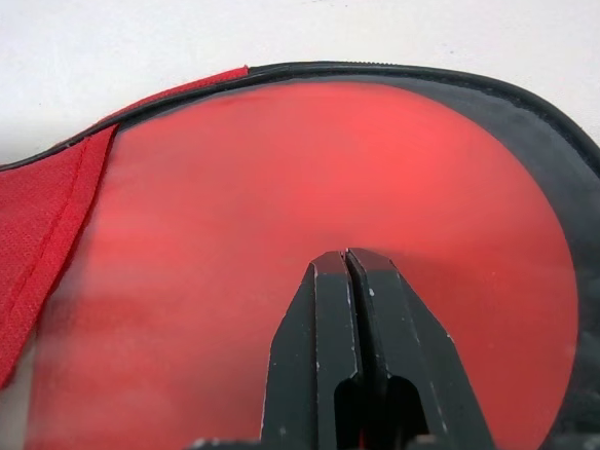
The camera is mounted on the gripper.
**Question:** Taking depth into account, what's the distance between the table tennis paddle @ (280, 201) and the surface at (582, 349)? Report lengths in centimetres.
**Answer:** 8.3 centimeters

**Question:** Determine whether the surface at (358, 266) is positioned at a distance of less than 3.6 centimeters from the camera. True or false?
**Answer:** false

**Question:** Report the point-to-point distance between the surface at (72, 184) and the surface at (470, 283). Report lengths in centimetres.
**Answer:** 12.7 centimeters

